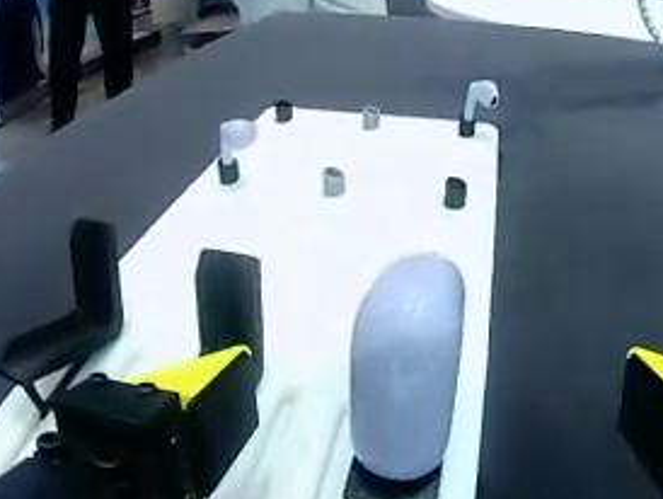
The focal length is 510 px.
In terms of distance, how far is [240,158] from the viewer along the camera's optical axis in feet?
0.952

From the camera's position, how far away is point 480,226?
220mm

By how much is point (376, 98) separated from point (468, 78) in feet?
0.302

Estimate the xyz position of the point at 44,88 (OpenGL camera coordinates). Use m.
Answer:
(-1.763, 0.853, -2.599)

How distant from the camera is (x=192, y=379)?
9.5 cm

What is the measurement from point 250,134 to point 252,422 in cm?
17.7

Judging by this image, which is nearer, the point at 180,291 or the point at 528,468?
the point at 528,468

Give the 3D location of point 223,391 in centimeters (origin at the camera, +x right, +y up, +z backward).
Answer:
(-2.3, -3.0, -10.3)

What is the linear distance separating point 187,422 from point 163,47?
377.5 cm

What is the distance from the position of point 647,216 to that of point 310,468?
0.202m

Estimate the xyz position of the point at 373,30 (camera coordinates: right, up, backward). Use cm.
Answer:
(4.3, 25.1, -54.9)

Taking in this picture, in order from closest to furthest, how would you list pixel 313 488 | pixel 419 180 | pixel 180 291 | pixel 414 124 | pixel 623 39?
1. pixel 313 488
2. pixel 180 291
3. pixel 419 180
4. pixel 414 124
5. pixel 623 39

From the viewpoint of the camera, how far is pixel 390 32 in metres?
0.541

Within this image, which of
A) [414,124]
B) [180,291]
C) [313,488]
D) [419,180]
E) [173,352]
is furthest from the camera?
[414,124]

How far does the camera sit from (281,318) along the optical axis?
181 mm

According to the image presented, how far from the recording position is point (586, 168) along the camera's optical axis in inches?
10.55

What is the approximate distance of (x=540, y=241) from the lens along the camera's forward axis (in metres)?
0.216

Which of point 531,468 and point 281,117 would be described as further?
point 281,117

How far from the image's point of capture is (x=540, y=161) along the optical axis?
0.278 meters

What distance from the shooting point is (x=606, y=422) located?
135 millimetres

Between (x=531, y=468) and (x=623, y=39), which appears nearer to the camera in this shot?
(x=531, y=468)

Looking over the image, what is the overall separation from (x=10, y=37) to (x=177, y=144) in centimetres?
280.8

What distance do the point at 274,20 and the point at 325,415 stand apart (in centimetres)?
59.6
